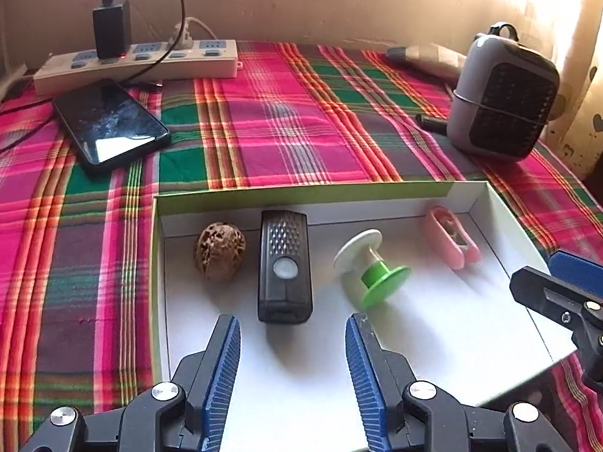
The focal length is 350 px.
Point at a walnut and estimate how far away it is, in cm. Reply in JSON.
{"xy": [221, 242], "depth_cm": 17.8}
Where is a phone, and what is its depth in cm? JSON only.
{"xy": [110, 129], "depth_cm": 26.4}
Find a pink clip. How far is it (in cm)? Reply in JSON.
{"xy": [445, 231], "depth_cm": 22.3}
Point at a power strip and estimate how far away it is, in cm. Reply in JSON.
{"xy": [211, 57], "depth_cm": 35.2}
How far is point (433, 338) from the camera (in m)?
0.188
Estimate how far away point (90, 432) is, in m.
0.064
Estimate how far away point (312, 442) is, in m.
0.143
